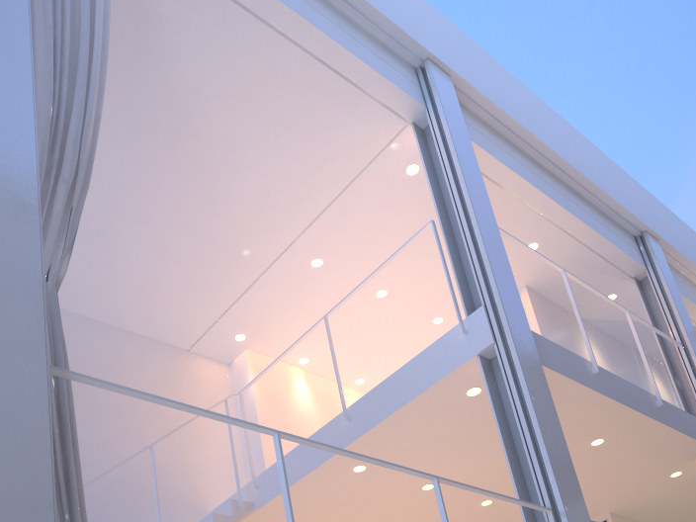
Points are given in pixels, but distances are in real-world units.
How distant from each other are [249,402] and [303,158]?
1.39 metres

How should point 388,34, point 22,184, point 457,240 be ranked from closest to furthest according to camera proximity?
1. point 22,184
2. point 457,240
3. point 388,34

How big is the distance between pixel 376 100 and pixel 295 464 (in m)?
1.52

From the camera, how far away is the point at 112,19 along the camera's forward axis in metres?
3.25

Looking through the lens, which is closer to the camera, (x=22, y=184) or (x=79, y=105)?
(x=22, y=184)

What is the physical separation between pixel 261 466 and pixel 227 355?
0.75 m

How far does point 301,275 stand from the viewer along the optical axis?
4.37 m

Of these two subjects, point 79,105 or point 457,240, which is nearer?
point 79,105

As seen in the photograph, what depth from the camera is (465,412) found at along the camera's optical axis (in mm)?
3353

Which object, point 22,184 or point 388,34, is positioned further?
point 388,34

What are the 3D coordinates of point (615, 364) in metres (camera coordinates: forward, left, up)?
(5.11, -1.64, -0.61)

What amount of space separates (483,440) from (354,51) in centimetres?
160

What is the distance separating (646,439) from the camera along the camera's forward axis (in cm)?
386

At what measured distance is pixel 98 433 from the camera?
3.85 m

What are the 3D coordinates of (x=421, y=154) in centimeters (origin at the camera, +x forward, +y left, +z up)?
(370, -30, 40)

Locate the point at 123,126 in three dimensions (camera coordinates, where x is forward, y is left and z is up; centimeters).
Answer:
(355, 88, 49)

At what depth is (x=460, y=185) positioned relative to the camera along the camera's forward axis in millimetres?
3488

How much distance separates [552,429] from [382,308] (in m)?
2.01

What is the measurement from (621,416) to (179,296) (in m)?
2.23

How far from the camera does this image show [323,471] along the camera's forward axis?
352 cm

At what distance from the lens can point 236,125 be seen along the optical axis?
12.0 ft

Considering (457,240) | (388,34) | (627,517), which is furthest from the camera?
(627,517)

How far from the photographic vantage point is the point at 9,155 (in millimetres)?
1785
